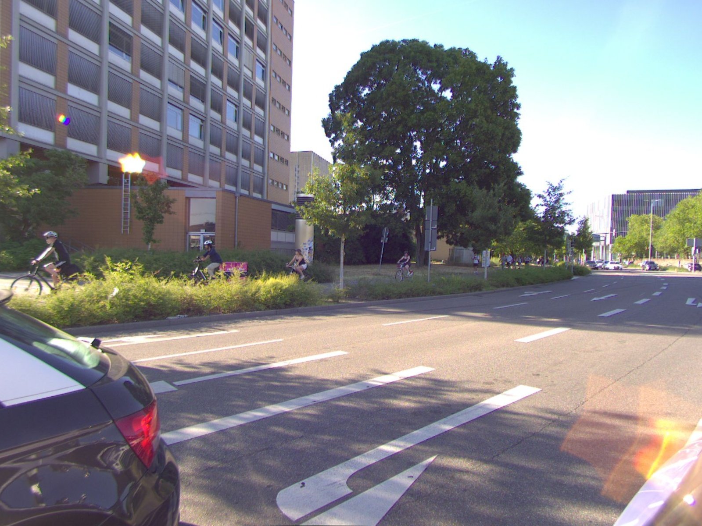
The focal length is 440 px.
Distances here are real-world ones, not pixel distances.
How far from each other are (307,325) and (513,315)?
19.3 ft

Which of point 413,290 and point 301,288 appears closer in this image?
point 301,288

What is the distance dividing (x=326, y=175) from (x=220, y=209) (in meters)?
13.3

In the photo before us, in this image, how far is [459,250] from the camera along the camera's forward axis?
1981 inches

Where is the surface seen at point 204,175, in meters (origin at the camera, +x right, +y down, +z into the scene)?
(-15.25, -8.76, 44.16)

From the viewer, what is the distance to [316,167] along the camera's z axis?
14.4m

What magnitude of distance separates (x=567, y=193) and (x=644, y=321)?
915 inches

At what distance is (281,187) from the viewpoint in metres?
62.8

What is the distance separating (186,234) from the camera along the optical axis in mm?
26657

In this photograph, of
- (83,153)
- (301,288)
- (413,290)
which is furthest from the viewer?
(83,153)

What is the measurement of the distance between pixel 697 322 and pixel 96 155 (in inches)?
1373

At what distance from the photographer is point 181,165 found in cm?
4061

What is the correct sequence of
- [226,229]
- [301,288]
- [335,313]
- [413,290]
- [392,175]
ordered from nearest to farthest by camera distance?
[335,313] < [301,288] < [413,290] < [226,229] < [392,175]

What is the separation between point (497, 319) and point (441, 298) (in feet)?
19.8

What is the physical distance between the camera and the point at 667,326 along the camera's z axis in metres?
10.6

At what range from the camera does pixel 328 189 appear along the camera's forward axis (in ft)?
48.4

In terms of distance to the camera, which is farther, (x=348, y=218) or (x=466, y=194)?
(x=466, y=194)

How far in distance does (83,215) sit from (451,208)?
82.2 feet

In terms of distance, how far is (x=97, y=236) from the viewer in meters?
27.4

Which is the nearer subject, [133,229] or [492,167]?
[133,229]

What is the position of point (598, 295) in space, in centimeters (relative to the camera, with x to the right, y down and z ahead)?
(1053, 135, 1952)

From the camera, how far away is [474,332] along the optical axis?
922 centimetres

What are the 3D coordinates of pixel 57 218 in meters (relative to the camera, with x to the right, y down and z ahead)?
(-16.33, -2.37, 23.07)
